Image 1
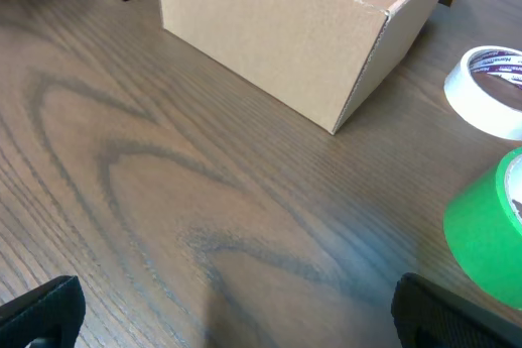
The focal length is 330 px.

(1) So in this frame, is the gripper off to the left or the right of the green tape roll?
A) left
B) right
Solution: A
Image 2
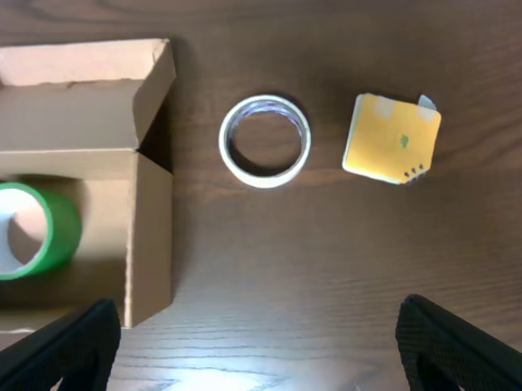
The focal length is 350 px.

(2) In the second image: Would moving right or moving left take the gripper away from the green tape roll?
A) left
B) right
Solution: B
